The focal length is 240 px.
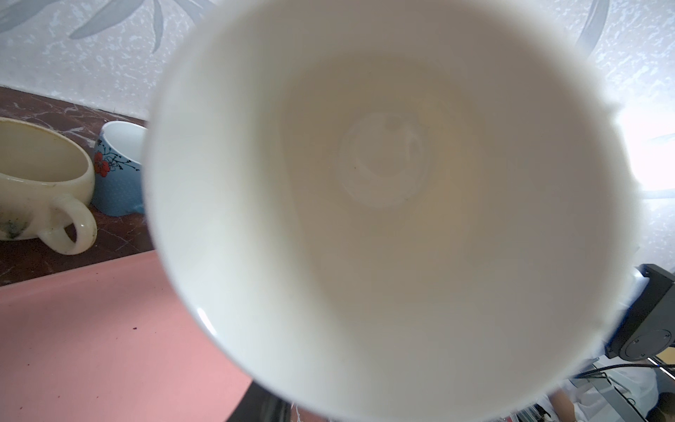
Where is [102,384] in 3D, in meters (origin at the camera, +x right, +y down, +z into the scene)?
(-0.214, 0.149, 0.217)

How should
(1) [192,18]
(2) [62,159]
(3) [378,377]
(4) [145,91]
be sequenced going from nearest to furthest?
(3) [378,377], (2) [62,159], (1) [192,18], (4) [145,91]

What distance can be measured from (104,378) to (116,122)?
0.272m

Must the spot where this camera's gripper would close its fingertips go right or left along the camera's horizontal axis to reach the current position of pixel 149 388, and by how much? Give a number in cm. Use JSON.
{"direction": "left", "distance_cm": 18.6}

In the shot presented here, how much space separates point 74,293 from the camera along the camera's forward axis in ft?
0.804

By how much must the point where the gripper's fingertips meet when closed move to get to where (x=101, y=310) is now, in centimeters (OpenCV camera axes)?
(-24.8, 4.8, 15.6)

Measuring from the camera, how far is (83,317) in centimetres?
23.7

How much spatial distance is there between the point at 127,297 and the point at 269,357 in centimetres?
32.0

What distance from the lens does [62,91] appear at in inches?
16.55

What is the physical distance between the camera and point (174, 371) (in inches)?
10.22

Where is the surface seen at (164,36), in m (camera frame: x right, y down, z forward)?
(-0.344, -0.324, 0.473)

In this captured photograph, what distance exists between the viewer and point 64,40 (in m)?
0.383

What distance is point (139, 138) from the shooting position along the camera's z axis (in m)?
0.326

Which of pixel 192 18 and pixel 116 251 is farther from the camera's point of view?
pixel 192 18

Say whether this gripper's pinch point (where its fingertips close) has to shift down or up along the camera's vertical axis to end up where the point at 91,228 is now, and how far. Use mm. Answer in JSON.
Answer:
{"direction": "up", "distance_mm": 34}

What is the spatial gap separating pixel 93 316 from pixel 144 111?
468mm

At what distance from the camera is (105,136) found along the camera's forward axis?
0.279 metres

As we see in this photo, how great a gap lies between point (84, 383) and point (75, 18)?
49.7cm

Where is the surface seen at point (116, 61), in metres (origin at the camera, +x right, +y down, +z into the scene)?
(-0.414, -0.262, 0.447)

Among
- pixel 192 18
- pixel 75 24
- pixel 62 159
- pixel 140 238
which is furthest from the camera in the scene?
pixel 192 18

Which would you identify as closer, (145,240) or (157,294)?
(157,294)

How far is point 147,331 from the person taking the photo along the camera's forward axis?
266 millimetres

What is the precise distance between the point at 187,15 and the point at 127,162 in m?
0.373

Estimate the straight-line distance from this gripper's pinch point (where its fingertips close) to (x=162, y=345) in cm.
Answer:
27.7

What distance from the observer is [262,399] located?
0.062 meters

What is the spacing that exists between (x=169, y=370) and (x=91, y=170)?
8.68 inches

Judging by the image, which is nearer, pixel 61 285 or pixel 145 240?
pixel 61 285
